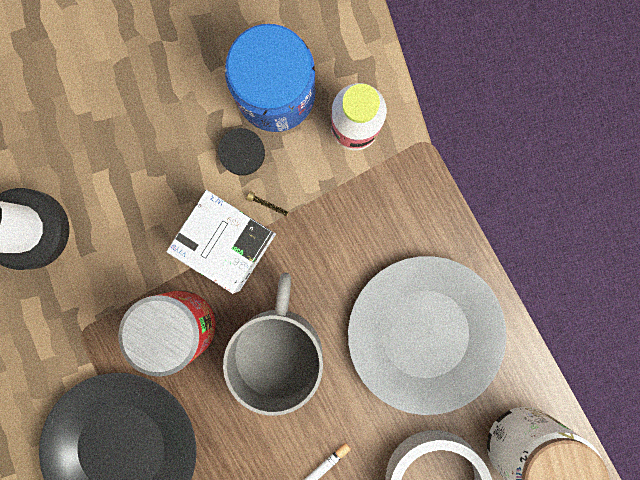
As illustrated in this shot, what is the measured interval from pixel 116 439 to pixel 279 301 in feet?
0.71

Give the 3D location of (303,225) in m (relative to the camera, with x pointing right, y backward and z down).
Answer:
(-0.016, -0.842, -0.014)

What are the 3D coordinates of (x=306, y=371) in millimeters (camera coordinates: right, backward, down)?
(-13, -835, 124)

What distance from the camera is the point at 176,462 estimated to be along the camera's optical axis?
2.712 feet

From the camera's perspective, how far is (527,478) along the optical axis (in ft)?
2.27

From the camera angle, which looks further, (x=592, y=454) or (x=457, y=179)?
(x=457, y=179)

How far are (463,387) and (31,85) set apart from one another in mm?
500

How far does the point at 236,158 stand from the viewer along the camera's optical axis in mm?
827

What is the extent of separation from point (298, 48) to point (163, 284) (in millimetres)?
266

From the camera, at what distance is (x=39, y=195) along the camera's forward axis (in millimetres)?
810

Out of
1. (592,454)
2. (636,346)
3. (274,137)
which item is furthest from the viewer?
(636,346)

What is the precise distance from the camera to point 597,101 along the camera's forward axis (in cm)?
165.0

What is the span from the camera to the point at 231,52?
0.72 m

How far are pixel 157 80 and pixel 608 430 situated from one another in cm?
116.6

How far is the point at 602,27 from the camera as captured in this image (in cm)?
165.3

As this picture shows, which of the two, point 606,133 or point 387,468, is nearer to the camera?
point 387,468

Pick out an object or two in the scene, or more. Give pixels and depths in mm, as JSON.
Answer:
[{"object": "bolt", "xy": [265, 203], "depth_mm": 835}, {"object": "cap", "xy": [241, 151], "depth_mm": 827}]

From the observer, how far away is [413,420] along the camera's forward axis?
33.01 inches
